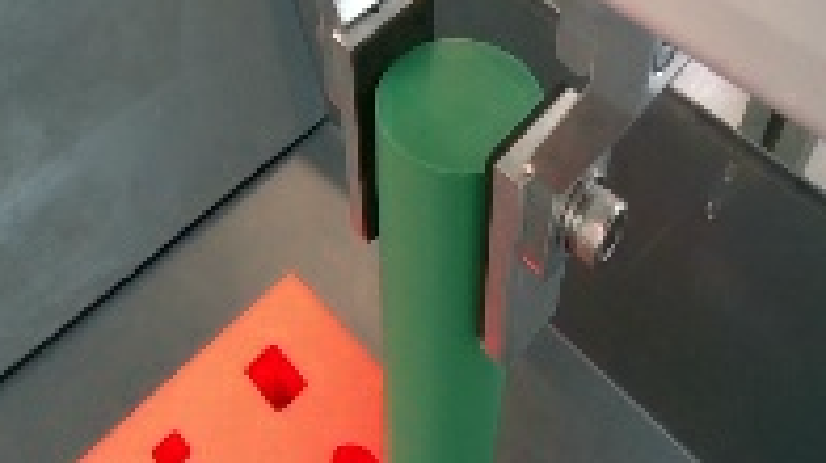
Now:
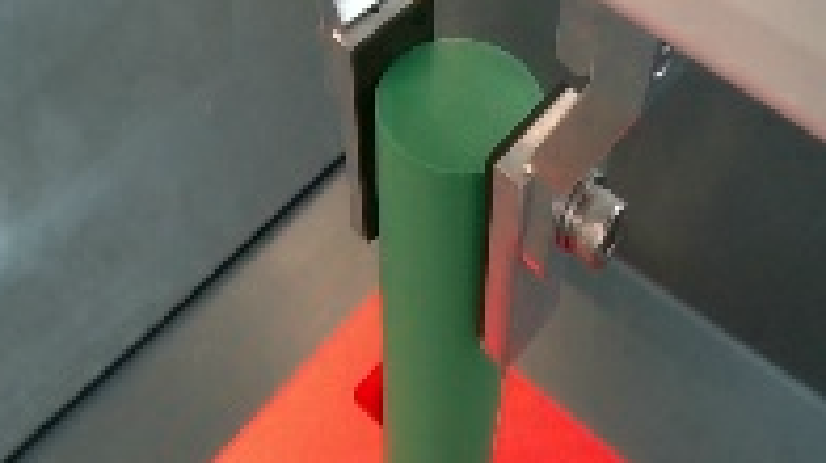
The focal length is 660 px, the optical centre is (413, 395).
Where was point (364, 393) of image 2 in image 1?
[258, 367]
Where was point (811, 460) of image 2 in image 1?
[620, 452]
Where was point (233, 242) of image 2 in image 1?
[174, 227]
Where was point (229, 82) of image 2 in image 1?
[176, 90]
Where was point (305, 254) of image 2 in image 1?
[234, 243]
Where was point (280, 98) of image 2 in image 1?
[221, 105]
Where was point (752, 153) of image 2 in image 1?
hidden
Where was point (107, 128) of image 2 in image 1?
[68, 126]
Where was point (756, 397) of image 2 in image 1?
[586, 397]
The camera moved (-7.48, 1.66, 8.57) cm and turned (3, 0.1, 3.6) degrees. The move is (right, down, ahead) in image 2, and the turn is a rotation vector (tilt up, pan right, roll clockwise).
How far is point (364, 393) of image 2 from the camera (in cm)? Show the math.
Match in image 1: (258, 367)
Lens distortion: small
Corrected for the turn = (258, 367) rotated by (-3, -0.1, -3.6) degrees = (256, 411)
Disparity in x = 256 - 364 = -108 px
Pixels from centre = 256 - 413 = -157 px
Depth = (focal length * move right - pixels from centre * move ahead) / disparity = (660 * (-7.48) - (-157) * 8.57) / (-108) = (-4936.8 - (-1345.49)) / (-108) = -3591.31 / (-108) = 33.3 cm
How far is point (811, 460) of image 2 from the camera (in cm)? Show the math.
Match in image 1: (620, 452)
Lens distortion: small, but non-square pixels can throw off triangulation
Depth ~ 35.2 cm
